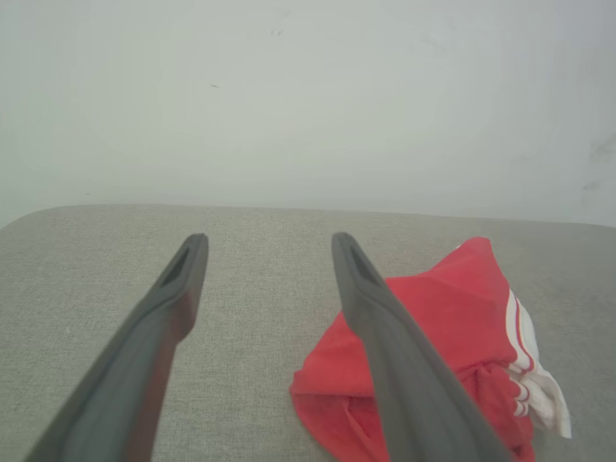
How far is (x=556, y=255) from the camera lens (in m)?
0.464

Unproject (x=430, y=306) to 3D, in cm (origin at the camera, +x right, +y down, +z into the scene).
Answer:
(8.7, 5.4, 23.4)

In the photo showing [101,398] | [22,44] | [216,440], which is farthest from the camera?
[22,44]

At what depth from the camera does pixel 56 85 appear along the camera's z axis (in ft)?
1.633

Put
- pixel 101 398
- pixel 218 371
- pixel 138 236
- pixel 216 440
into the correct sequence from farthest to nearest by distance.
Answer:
pixel 138 236 → pixel 218 371 → pixel 216 440 → pixel 101 398

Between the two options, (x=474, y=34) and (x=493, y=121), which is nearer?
(x=474, y=34)

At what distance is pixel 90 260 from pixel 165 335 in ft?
1.132

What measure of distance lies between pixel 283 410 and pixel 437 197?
23.89 inches

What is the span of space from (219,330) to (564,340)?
1.089 ft

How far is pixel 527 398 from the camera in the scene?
0.206m

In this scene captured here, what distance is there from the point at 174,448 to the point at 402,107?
2.009 ft

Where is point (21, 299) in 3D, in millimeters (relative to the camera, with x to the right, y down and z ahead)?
(-279, 68, 276)

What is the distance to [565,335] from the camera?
0.325 meters

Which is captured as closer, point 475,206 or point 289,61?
point 289,61

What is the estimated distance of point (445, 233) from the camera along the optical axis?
478 millimetres

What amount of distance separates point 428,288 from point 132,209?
42.4cm

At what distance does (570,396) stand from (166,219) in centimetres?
47.5

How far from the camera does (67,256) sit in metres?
0.337

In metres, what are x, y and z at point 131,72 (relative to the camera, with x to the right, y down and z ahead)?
(-0.307, -0.277, 0.506)

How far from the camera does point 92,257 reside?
1.115 ft

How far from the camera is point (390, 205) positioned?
0.708 m

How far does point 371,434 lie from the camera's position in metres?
0.197

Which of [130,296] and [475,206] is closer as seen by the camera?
[130,296]
